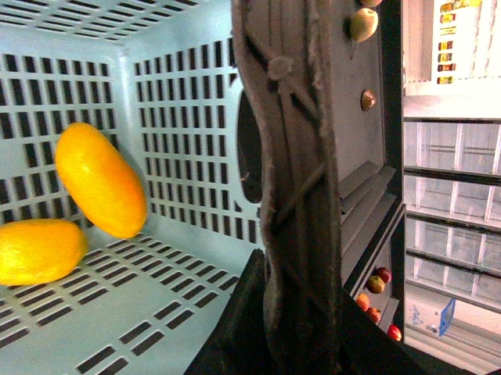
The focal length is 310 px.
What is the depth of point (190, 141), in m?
0.29
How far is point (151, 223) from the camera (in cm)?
34.0
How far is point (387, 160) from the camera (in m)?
1.33
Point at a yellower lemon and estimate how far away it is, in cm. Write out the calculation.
Position in the image: (34, 251)
Opposite edges: (44, 219), (44, 283)
Apparent size = 283 − 219 = 64 px
Real size ≈ 5.5 cm
Distance = focal length × real size / apparent size = 310 × 5.5 / 64 = 26.6 cm
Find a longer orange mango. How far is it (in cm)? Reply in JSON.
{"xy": [101, 190], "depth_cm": 27.9}
